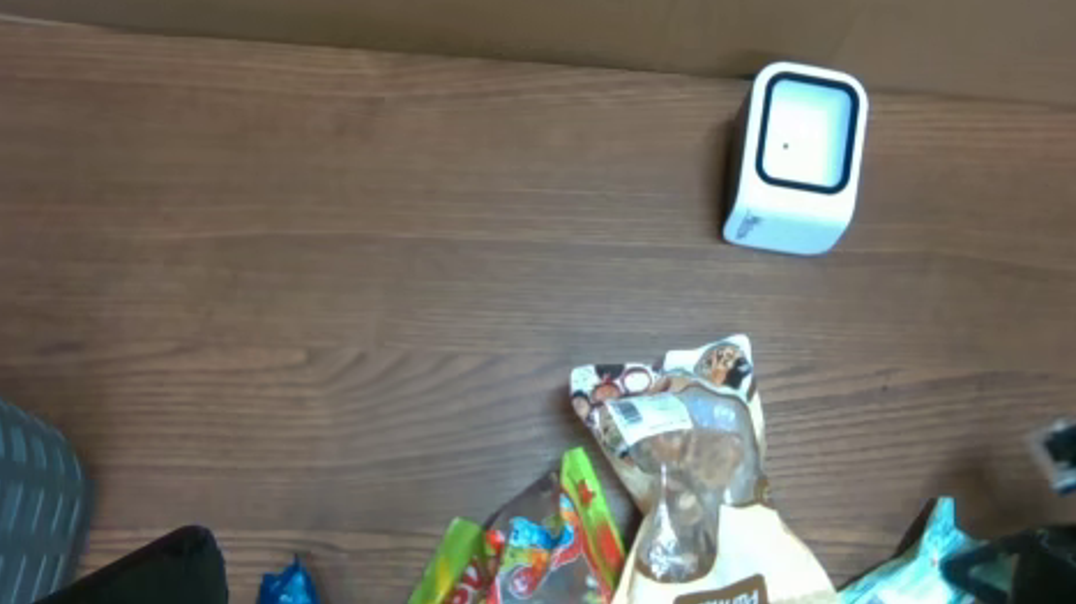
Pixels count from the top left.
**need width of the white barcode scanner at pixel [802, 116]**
3.7 inches

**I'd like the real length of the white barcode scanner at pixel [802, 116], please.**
5.5 inches

